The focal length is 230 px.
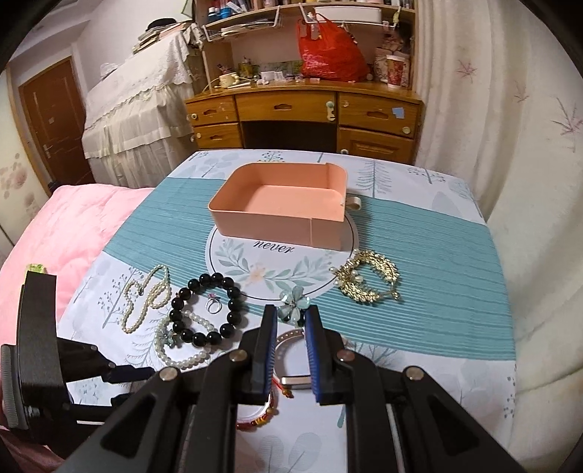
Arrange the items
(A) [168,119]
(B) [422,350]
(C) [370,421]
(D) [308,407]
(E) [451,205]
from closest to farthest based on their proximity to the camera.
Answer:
(C) [370,421], (D) [308,407], (B) [422,350], (E) [451,205], (A) [168,119]

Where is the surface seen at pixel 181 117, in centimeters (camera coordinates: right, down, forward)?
(-66.0, -73.9, 113.9)

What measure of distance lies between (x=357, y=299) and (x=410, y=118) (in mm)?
865

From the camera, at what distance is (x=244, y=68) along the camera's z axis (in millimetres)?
1190

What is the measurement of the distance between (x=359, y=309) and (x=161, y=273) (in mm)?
258

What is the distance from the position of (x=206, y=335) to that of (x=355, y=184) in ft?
1.056

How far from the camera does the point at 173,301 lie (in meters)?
0.224

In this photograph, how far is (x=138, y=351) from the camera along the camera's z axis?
0.197 metres

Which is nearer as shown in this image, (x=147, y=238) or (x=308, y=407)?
(x=308, y=407)

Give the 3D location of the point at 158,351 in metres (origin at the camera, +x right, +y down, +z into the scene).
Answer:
(-0.146, 0.123, 0.194)

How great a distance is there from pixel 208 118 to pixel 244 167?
961 mm

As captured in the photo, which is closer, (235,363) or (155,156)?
(235,363)

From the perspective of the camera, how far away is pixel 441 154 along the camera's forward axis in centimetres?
52.5

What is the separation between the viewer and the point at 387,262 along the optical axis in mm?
250

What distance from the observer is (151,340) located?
0.207m

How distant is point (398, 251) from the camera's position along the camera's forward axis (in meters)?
0.268

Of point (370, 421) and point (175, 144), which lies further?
point (175, 144)

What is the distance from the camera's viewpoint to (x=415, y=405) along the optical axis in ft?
0.142

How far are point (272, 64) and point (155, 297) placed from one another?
1554 mm

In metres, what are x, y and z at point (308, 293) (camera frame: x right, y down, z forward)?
(0.018, 0.061, 0.240)

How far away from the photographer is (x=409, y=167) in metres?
0.413

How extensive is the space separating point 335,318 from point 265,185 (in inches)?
10.13

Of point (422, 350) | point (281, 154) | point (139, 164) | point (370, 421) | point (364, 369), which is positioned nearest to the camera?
point (370, 421)
